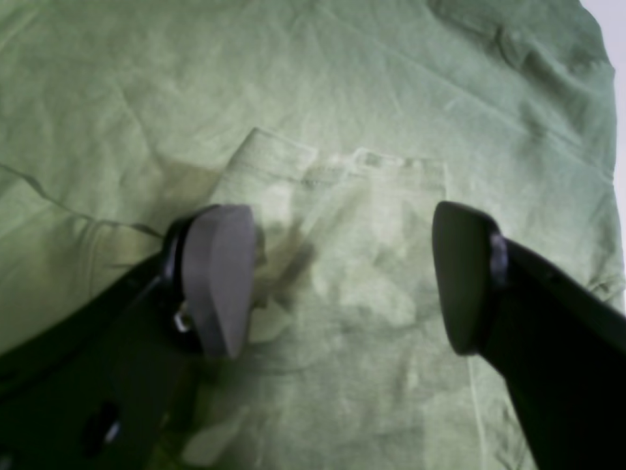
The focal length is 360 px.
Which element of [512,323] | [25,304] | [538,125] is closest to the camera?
[512,323]

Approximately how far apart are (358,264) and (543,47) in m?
0.176

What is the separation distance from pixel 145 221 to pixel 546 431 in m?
0.146

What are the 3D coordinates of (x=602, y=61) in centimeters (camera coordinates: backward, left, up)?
(-20.9, -18.1, 10.9)

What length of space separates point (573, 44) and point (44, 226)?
29.1cm

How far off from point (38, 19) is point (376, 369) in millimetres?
204

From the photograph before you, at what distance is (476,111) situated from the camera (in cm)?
18.9

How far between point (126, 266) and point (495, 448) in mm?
173

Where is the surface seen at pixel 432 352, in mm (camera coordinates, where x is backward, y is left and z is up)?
(-157, -54, -53)

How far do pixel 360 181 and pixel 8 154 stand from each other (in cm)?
14.1

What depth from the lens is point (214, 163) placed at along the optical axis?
0.520 feet

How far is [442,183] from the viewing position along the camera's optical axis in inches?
6.94

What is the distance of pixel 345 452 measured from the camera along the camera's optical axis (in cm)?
14.2

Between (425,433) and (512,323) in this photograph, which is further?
(425,433)

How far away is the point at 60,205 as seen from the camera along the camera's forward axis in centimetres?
14.3

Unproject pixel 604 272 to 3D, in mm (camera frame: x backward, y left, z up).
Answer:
(-185, -161, -21)

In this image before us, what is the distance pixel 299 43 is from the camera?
178 mm

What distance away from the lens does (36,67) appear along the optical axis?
151 millimetres

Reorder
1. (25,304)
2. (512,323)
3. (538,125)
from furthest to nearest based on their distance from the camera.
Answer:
(538,125)
(25,304)
(512,323)

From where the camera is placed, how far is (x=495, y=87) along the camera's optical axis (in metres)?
0.194

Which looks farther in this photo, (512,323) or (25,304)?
(25,304)

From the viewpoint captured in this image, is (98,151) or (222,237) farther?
(98,151)

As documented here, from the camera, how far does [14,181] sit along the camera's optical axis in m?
0.141
